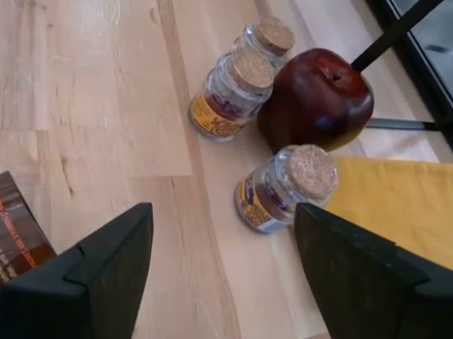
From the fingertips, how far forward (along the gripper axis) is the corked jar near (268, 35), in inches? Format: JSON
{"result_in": 6}
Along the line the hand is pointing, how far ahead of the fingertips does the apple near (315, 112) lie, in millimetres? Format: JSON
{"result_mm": 107}
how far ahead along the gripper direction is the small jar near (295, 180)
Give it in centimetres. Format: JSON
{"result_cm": 7}
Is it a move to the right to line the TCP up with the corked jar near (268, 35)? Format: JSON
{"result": true}
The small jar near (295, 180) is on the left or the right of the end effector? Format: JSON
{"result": "right"}
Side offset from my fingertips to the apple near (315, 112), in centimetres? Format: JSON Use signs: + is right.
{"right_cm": 6}
